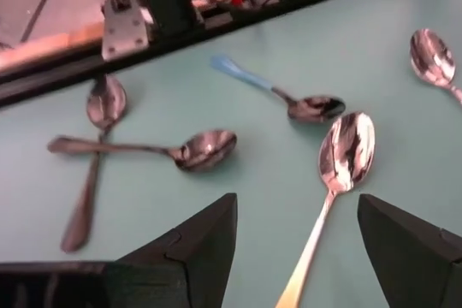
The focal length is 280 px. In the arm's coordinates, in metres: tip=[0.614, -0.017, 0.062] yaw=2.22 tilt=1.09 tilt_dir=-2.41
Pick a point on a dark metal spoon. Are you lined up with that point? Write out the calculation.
Dark metal spoon: at (106, 102)
Going straight down, the gripper lands at: (309, 259)
Error right in the image ≈ -0.169 m
Error up in the image ≈ 0.143 m
Image right, in the arm's axes = (cos(yaw), sin(yaw)) = (cos(2.22), sin(2.22)) = (-0.605, 0.797)
Image up, in the arm's axes = (-sin(yaw), cos(yaw)) = (-0.797, -0.605)
Move = error right × image right + error up × image up = -0.169 × (-0.605, 0.797) + 0.143 × (-0.797, -0.605) = (-0.012, -0.221) m
Target = tip + move = (0.614, -0.017) + (-0.012, -0.221) = (0.602, -0.238) m
Length of the move = √((-0.012)² + (-0.221)²) = 0.221 m
Lined up (within 0.02 m)? 0.221 ≥ 0.02, so no
